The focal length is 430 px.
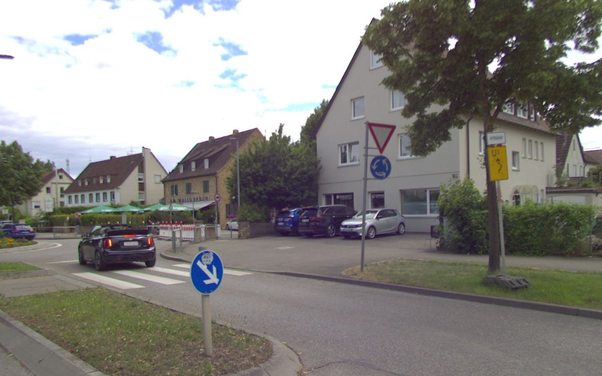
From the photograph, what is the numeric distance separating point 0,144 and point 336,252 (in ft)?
159

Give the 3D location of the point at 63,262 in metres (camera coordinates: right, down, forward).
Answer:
(-8.29, 2.55, 15.04)

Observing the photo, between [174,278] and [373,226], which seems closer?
[174,278]

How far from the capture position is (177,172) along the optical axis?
60.1 m

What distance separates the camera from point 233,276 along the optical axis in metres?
10.7

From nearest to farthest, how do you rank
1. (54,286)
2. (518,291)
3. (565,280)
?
1. (518,291)
2. (565,280)
3. (54,286)

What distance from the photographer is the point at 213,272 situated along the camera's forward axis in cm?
1170

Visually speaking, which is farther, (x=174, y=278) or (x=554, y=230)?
(x=554, y=230)

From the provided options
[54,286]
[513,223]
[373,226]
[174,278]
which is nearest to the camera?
[54,286]

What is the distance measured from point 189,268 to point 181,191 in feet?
150

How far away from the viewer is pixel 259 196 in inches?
1066

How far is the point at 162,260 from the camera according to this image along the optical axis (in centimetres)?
1565

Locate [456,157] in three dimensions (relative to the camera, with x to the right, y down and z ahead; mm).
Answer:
(7954, -1521, 22082)

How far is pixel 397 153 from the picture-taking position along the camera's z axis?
81.5 ft

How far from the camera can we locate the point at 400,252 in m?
14.4

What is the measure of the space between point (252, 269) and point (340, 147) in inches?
689

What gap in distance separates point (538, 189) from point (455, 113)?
761 inches

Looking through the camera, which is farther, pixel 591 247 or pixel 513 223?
pixel 513 223

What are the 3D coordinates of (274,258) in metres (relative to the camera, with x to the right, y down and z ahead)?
(-0.88, 2.27, 14.19)

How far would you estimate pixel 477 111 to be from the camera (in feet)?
33.3

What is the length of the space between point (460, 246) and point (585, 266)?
4.13 metres

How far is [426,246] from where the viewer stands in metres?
15.3

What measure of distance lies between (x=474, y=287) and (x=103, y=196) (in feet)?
229
